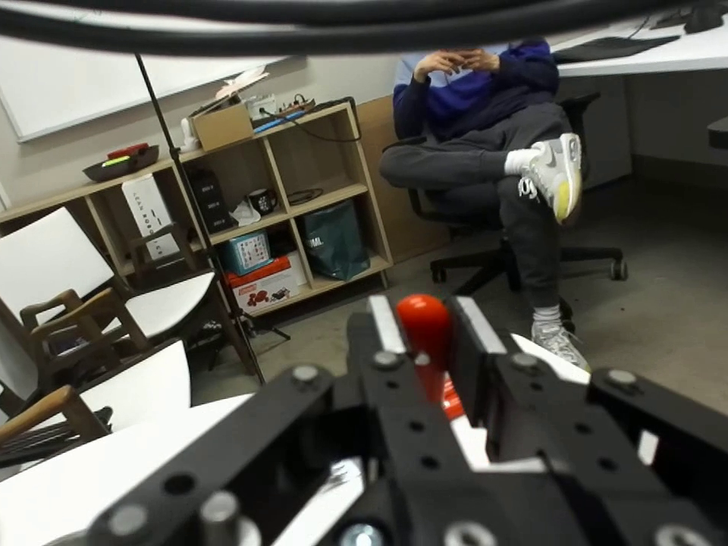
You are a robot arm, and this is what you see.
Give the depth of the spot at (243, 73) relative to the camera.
82 inches
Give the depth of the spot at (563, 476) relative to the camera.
4 inches
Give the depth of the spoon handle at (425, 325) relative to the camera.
6 inches
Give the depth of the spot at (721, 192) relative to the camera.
99 inches
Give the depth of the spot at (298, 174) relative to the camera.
90 inches
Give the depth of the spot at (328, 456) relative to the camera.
5 inches
